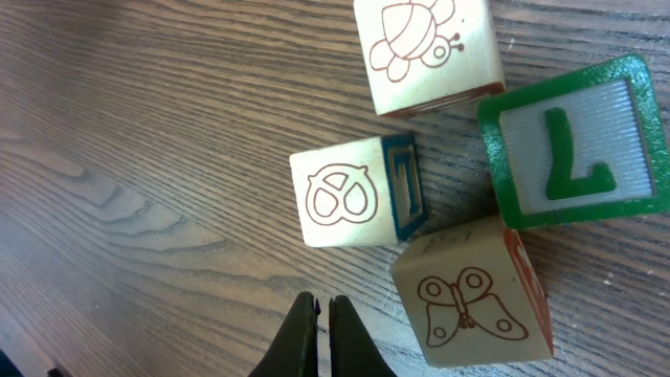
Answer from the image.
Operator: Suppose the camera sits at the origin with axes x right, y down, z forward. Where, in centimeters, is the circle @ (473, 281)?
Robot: 3.4, 2.3, 8.2
